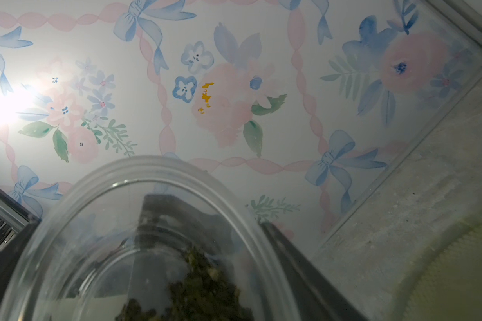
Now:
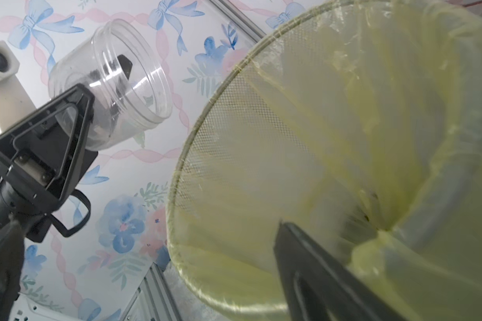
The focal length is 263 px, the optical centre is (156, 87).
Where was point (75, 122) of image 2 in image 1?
moved
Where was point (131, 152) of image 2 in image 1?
[244, 161]
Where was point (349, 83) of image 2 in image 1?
out of view
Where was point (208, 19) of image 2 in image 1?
out of view
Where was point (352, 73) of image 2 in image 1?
out of view
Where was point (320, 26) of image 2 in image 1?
out of view
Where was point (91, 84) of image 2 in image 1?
moved
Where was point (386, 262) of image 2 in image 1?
out of view
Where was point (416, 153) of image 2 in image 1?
out of view
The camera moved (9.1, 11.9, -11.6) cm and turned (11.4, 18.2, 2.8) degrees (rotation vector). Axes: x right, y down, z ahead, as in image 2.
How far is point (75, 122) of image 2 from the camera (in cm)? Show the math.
Same point in image 1: it moved, so can't triangulate
Estimated depth ≈ 18.4 cm
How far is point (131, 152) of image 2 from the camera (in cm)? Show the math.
Same point in image 1: (244, 161)
Lens distortion: small
Without the rotation = (244, 161) rotated by (-11.4, -18.2, -2.8) degrees = (165, 213)
Shift in y = 213 - 152 = 61 px
Pixels from centre = 213 - 87 = 126 px
Depth = (focal length × move down - pixels from centre × move ahead) / shift = (263 × 11.9 - 126 × (-11.6)) / 61 = (3129.7 - (-1461.6)) / 61 = 4591.3 / 61 = 75.3 cm
